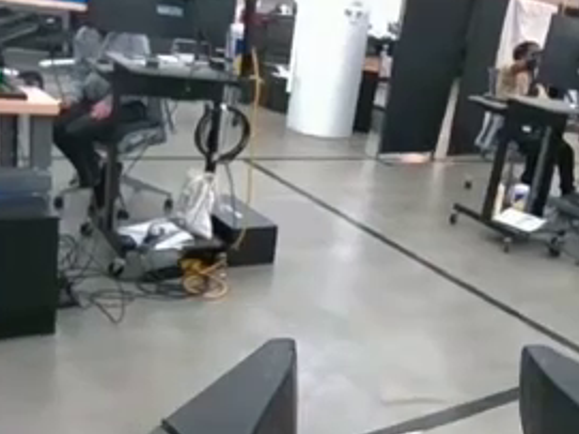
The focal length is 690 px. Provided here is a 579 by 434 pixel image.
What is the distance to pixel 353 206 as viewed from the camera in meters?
4.492

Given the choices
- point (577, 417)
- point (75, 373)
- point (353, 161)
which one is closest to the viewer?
point (577, 417)

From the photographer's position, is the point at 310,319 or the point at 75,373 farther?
the point at 310,319

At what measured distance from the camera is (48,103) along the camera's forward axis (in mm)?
2521

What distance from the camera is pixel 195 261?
318.8 cm

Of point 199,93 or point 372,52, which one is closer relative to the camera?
point 199,93

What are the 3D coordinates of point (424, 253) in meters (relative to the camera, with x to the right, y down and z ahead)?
(0.764, 0.206, 3.852)

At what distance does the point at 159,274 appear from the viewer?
311.7cm

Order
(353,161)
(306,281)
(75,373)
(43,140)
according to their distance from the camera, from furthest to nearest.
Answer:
1. (353,161)
2. (306,281)
3. (43,140)
4. (75,373)

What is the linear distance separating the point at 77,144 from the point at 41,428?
163.0 centimetres

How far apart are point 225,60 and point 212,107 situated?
0.696 feet

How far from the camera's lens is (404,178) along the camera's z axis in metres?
5.287

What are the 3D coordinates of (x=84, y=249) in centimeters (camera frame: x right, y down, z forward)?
(-90.7, 14.8, 318.8)

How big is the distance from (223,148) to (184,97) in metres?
0.336

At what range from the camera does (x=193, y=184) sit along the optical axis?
335.4 centimetres

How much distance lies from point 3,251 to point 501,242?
2.980m

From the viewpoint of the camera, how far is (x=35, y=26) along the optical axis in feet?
10.240

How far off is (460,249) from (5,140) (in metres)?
2.470

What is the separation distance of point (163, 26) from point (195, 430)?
3.052 m

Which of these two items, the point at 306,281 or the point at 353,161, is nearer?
the point at 306,281

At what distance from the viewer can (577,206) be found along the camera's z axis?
162.16 inches

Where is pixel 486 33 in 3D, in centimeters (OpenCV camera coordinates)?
(148.4, -137.8, 515.2)

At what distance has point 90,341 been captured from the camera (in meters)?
2.530
